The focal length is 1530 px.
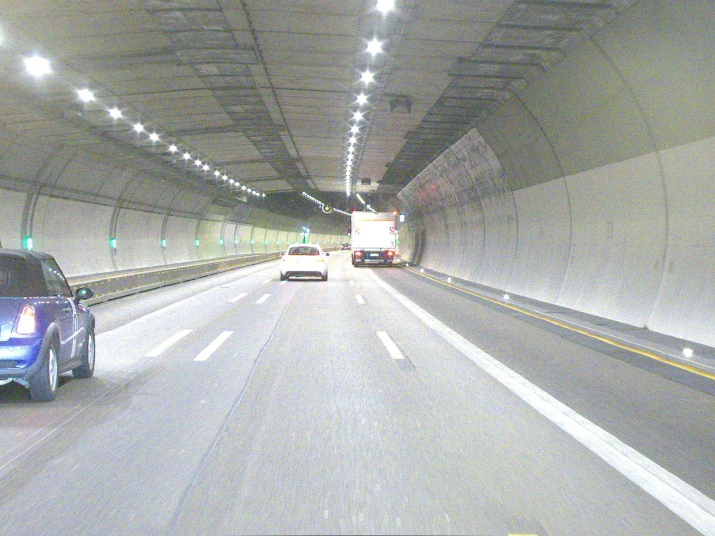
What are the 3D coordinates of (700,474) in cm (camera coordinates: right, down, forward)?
(227, 136, 1018)

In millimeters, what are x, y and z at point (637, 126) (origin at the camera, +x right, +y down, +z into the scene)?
(4930, -2480, 26978)

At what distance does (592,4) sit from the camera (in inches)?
888

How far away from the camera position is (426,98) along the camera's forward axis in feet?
130

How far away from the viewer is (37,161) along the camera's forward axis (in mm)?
48002

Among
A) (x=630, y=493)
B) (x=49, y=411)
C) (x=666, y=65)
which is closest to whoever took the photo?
(x=630, y=493)

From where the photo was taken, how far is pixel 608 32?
2489 cm

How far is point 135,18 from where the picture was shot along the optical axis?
25844 millimetres

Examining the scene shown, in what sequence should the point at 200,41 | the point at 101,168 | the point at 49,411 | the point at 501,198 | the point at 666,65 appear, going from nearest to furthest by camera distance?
the point at 49,411 → the point at 666,65 → the point at 200,41 → the point at 501,198 → the point at 101,168

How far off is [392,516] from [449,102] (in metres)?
31.9

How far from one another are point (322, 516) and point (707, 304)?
15.3 metres

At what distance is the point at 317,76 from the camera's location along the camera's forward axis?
3502 cm

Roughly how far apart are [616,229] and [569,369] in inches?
526

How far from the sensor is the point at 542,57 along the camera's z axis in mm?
29389

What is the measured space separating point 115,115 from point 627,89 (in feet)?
67.8

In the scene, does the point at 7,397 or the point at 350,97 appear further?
the point at 350,97

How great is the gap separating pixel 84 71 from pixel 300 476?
2368cm

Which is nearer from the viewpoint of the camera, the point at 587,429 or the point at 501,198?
the point at 587,429

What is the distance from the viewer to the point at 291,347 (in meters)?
21.5

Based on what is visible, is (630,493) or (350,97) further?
(350,97)

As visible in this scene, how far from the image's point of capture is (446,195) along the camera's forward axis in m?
77.6

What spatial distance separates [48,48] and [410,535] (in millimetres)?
22085

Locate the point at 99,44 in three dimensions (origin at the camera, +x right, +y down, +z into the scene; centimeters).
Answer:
(-482, -415, 2860)
